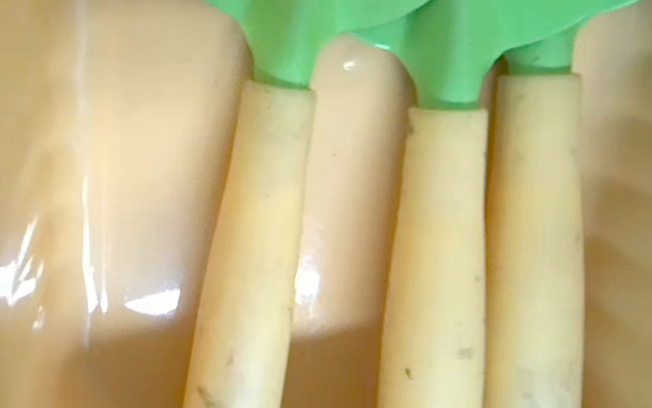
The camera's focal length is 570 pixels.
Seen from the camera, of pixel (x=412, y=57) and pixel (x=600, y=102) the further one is pixel (x=600, y=102).
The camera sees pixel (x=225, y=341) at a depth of 138 mm.
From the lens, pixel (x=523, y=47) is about 145 mm away.
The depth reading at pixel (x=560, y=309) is 156 mm.
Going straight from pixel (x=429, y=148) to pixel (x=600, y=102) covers 55 mm.
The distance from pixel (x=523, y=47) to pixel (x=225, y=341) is 95 mm.
